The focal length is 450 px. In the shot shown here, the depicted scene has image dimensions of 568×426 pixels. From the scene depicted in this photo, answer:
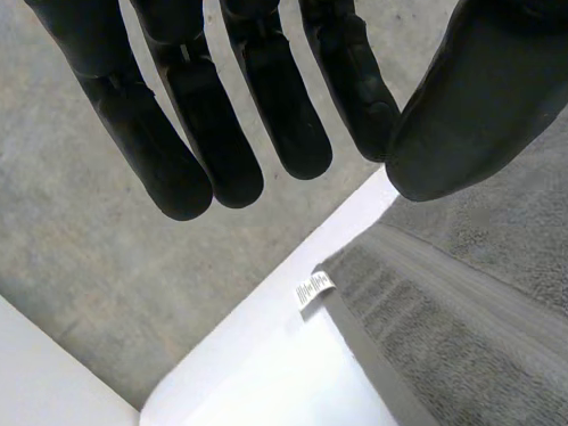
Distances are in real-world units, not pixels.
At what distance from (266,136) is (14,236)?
0.345 metres

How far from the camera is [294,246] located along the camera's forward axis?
25.90 inches

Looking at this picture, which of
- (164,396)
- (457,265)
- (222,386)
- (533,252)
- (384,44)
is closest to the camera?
(533,252)

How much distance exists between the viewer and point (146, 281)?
609 mm

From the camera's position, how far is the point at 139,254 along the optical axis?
0.604 metres

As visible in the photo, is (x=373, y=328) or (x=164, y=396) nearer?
(x=373, y=328)

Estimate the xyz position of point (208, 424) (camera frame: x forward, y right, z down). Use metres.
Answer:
(0.435, -0.072, 0.205)

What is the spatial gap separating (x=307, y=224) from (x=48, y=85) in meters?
0.382

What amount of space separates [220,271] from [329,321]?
0.252m

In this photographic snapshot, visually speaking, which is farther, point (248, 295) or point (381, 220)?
point (248, 295)

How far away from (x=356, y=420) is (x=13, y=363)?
1.222ft

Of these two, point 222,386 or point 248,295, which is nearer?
point 222,386

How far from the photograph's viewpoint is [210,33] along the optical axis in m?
0.606

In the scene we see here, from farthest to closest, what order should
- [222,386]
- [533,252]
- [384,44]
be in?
[384,44]
[222,386]
[533,252]

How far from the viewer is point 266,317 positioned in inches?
21.03

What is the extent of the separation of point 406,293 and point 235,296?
33.1cm

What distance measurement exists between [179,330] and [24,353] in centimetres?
18.6

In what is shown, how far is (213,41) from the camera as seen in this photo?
608mm

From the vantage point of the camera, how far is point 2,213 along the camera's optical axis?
56.0cm

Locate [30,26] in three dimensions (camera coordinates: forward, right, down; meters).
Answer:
(0.552, -0.306, -0.225)

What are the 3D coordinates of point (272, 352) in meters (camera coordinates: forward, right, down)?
(0.456, -0.011, 0.142)

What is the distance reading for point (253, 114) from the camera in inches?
24.78

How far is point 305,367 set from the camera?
1.286ft
